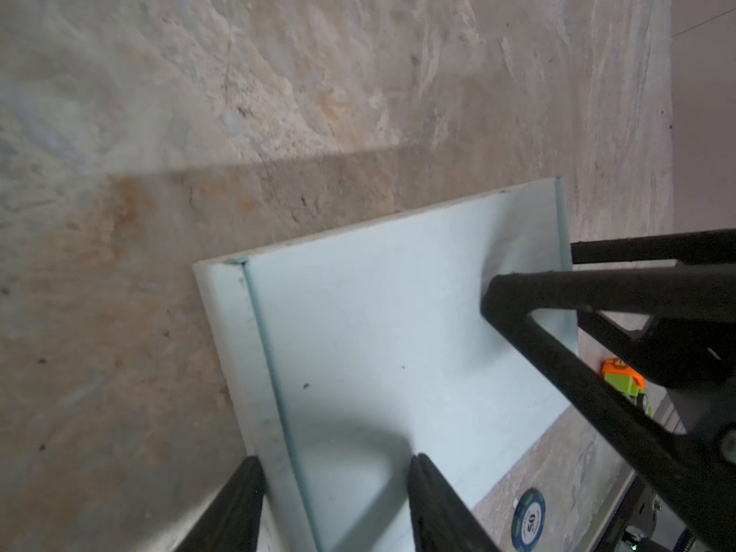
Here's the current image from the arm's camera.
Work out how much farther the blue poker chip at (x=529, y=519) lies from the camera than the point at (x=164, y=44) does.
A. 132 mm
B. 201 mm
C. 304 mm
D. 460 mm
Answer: A
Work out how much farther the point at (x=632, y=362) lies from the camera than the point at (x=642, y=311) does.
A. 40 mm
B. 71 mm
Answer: B
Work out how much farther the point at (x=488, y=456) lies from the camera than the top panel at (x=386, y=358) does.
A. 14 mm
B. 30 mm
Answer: B
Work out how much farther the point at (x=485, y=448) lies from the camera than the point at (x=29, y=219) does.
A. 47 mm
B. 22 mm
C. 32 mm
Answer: A
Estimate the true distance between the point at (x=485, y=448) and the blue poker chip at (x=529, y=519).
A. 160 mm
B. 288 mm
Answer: A
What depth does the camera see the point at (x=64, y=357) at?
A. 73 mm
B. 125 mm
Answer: A
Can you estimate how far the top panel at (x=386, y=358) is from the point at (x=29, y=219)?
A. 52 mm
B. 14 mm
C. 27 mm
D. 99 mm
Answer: D
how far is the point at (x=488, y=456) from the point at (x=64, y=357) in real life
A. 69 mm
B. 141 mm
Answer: B
